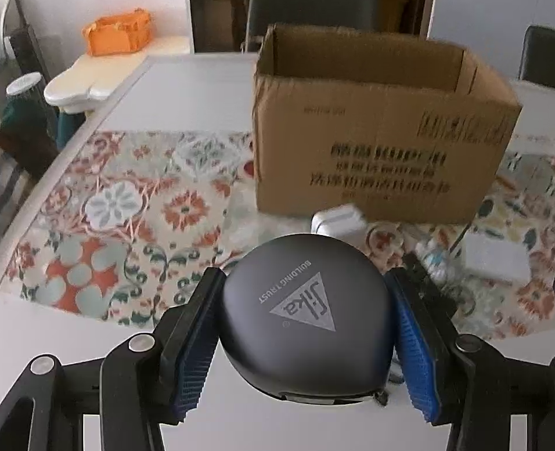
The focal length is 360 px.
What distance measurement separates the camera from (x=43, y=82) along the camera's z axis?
47.51 inches

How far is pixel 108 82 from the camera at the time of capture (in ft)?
3.79

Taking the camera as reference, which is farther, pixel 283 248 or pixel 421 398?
pixel 283 248

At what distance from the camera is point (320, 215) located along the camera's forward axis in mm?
307

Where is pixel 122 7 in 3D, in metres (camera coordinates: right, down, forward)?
(-0.777, -1.017, 1.364)

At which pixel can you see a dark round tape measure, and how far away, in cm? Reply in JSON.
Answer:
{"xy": [307, 313], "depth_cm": 9.5}

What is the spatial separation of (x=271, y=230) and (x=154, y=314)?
140 mm

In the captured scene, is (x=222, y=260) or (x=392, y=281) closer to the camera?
(x=392, y=281)

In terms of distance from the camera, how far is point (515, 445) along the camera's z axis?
0.20m

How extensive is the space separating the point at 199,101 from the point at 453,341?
53.6 cm

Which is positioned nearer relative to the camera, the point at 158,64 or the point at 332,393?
the point at 332,393

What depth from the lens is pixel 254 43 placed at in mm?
897

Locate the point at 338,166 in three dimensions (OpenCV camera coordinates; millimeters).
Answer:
(52, -50, 302)

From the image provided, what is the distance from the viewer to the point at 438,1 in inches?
34.48

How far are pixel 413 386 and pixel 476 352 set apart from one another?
0.02 m

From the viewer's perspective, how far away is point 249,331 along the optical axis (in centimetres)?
9.5

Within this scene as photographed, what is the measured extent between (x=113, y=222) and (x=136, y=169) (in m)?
0.09

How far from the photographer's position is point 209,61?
64.7 cm

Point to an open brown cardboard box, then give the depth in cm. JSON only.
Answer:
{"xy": [377, 120], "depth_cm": 26.1}
